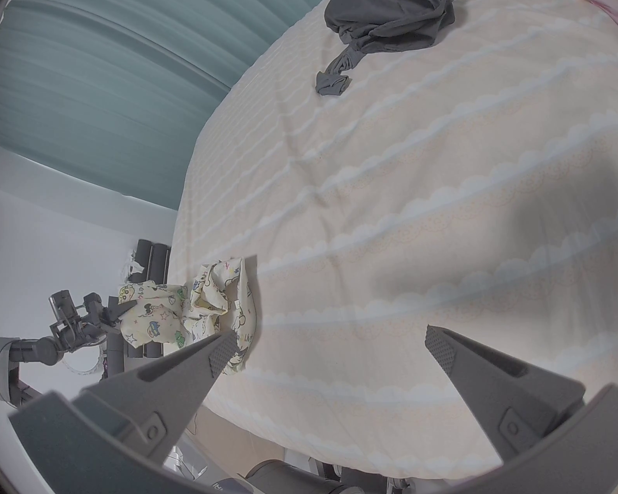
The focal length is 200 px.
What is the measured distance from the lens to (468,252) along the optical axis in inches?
5.15

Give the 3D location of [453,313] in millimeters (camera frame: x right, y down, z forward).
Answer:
(111, 54, 131)

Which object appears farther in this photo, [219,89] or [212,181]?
[219,89]

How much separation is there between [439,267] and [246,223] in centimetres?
32.7

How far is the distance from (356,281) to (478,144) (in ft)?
0.581

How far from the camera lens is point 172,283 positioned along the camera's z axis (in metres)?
0.723

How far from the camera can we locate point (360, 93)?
24.2 centimetres

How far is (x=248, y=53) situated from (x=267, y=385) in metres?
1.626

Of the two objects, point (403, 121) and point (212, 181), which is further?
point (212, 181)

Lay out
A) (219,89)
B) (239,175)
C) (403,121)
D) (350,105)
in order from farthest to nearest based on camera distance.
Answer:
1. (219,89)
2. (239,175)
3. (350,105)
4. (403,121)

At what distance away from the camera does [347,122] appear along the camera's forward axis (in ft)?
0.815

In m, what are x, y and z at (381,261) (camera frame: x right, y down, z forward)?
(0.068, 0.015, 0.182)

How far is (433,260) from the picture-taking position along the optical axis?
150 mm

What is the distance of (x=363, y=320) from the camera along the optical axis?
0.183 m

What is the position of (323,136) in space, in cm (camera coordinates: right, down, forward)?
(2.1, -16.5, 27.5)

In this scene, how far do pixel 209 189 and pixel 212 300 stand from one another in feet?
1.388

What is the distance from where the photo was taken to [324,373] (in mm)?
198

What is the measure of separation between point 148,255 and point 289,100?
7.464 feet

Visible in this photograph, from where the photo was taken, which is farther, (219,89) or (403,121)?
(219,89)

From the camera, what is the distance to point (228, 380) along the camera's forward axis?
317 mm

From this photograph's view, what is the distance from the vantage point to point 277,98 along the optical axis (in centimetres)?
43.9

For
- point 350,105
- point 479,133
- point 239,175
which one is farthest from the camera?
point 239,175

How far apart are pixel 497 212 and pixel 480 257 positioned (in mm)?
39
